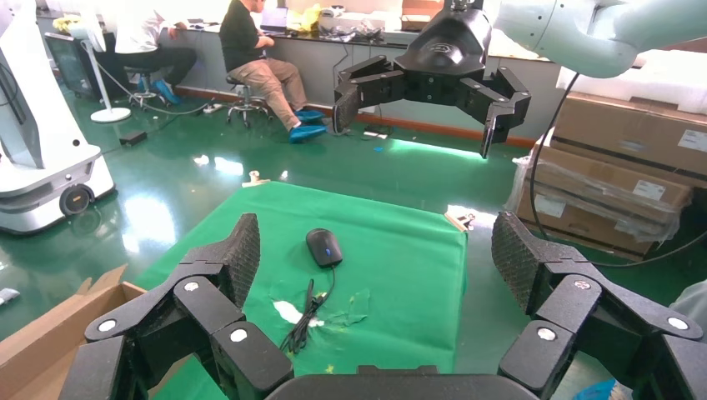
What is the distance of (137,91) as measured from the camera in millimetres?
3922

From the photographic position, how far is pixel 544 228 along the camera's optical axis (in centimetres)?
202.3

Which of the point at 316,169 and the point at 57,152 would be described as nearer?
the point at 57,152

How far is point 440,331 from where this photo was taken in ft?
1.981

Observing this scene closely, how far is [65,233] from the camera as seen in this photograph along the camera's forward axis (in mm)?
2040

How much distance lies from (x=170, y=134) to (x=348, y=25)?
1887 millimetres

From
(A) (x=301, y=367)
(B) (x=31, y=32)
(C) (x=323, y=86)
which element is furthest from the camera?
(C) (x=323, y=86)

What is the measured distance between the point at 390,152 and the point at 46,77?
2.220 metres

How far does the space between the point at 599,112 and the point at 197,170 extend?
8.260 feet

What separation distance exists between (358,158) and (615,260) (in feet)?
5.869

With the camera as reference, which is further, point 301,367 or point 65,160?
point 65,160

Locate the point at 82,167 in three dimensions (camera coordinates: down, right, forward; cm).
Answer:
(-22.4, -162.5, 215.2)

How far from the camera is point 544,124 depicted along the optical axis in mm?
2922

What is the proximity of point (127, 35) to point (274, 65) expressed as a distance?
158.6 centimetres

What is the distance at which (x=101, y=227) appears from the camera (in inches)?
83.07

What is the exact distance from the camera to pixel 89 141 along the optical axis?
3.074 metres

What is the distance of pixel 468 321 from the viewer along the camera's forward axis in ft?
5.211

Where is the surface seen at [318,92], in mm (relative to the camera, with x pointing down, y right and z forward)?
(-1115, -354, 3621)

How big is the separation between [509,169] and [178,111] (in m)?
3.205

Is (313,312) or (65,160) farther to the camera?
(65,160)

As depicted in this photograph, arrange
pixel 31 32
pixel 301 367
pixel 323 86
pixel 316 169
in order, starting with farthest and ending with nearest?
pixel 323 86 → pixel 316 169 → pixel 31 32 → pixel 301 367

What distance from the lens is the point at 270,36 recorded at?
136.42 inches

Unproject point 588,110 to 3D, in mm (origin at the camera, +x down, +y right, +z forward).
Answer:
(-427, 1060, 1631)
